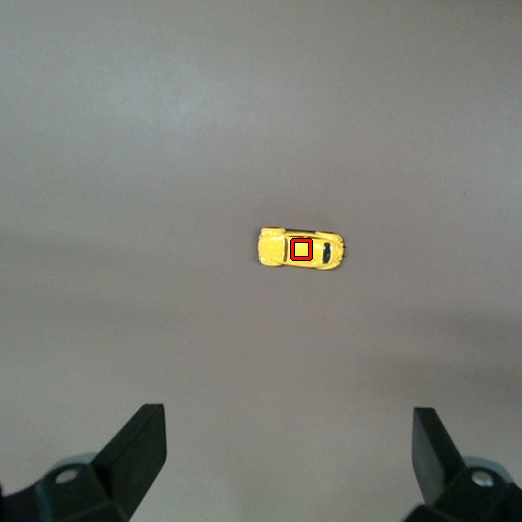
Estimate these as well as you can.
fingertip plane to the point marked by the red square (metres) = 0.346
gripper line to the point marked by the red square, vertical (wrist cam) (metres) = up 0.036
